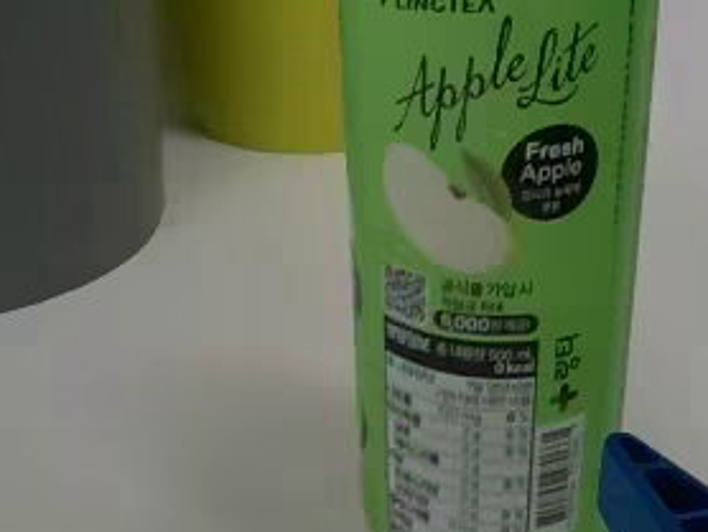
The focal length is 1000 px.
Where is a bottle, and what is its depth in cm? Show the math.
Position in the image: (497, 133)
Edge pixels: (345, 119), (648, 119)
Span in pixels = 648 - 345 = 303 px
Physical span ≈ 5.9 cm
Depth = focal length × physical span / span in pixels = 1000 × 5.9 / 303 = 19.5 cm
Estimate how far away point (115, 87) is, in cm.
38.0
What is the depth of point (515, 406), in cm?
20.9
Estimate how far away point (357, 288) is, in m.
0.225
